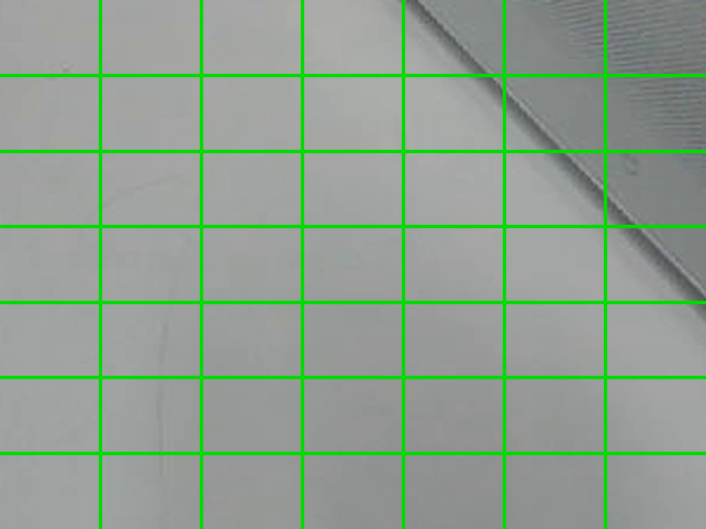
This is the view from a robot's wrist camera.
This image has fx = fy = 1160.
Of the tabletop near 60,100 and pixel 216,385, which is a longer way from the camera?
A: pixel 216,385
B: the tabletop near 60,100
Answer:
B
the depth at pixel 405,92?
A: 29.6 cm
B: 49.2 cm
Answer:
B
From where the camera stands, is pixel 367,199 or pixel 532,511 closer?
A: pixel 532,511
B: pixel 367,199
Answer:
A
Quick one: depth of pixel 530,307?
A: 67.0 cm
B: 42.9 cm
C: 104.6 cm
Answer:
B
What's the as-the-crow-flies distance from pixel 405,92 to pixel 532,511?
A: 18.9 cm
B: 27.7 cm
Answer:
A
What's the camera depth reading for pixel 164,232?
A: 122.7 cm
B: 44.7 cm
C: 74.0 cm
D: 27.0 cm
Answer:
B
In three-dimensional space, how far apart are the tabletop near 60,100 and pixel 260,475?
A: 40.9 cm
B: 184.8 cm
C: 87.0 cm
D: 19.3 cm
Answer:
D
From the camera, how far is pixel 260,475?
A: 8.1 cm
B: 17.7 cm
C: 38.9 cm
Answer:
C
